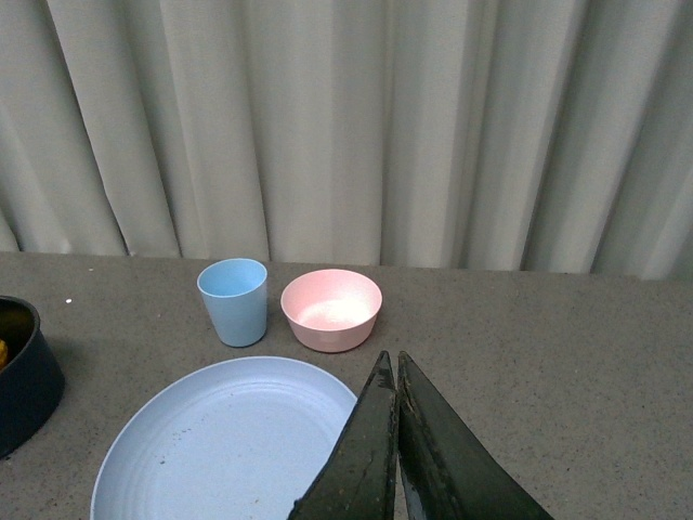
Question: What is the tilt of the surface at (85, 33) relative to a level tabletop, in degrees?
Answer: 88

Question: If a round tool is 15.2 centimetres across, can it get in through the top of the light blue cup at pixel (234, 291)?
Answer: no

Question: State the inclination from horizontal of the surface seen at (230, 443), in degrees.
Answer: 1

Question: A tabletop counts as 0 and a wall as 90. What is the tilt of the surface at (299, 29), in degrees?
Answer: 87

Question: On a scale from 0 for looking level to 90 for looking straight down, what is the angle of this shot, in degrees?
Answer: 31

